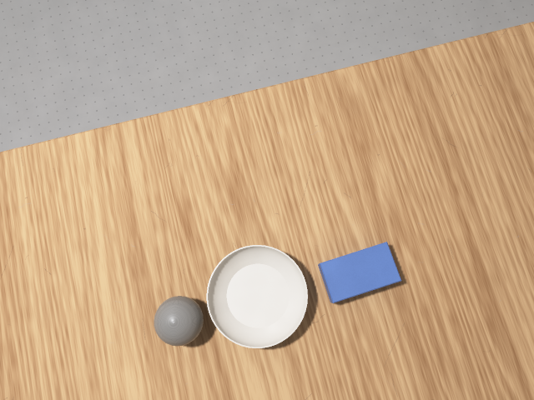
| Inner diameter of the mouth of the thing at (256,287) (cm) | 8.1 |
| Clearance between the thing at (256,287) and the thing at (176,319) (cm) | 0.6 |
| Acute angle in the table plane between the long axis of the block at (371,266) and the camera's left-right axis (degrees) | 18 |
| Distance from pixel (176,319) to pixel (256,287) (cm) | 7.4 |
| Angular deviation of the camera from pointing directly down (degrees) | 12 |
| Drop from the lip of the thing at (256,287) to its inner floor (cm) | 1.8 |
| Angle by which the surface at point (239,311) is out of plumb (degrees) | 90 |
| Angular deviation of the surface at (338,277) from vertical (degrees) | 90 |
